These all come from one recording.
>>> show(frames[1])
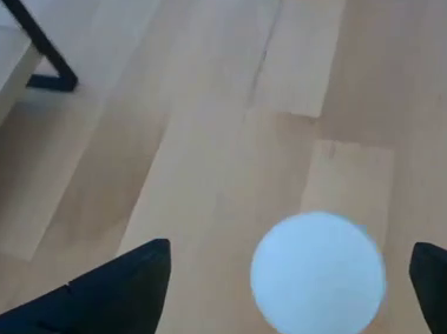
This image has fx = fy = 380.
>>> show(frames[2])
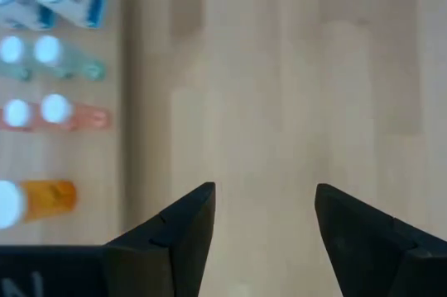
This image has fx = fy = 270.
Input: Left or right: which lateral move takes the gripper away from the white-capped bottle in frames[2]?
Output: right
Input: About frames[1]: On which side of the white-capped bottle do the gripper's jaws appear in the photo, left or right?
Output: left
